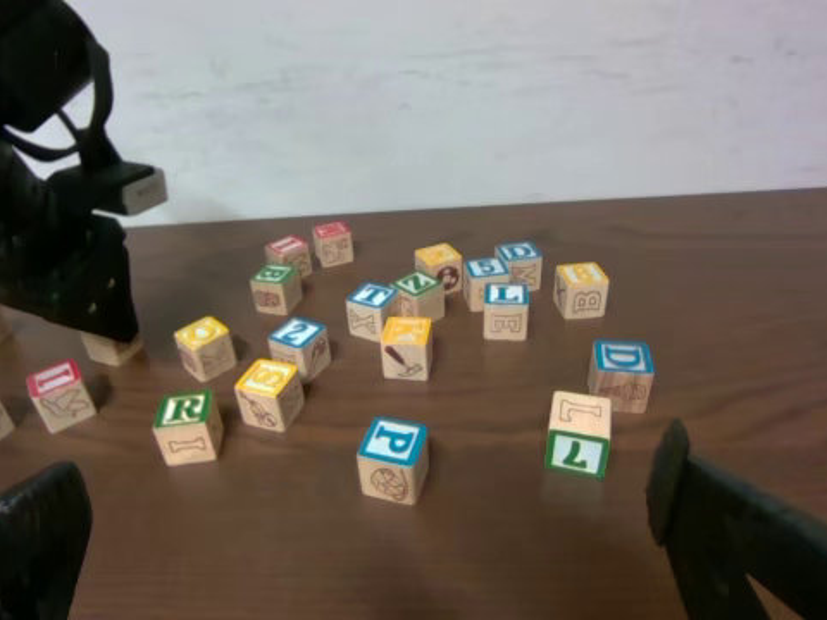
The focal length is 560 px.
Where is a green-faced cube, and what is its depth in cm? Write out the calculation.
Pixel: (188, 429)
Opposite edges: (183, 393), (192, 461)
Span in pixels = √((192 - 183)² + (461 - 393)²) = 69 px
True span ≈ 4.0 cm
Distance from the camera = focal length · true span / span in pixels = 560 · 4.0 / 69 = 32.5 cm
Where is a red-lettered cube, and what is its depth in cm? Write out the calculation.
Pixel: (57, 390)
Opposite edges: (48, 369), (73, 424)
Span in pixels = √((73 - 48)² + (424 - 369)²) = 60 px
True span ≈ 3.9 cm
Distance from the camera = focal length · true span / span in pixels = 560 · 3.9 / 60 = 36.4 cm
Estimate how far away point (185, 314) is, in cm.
47.2
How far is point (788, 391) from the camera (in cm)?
33.3
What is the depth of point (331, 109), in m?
0.566
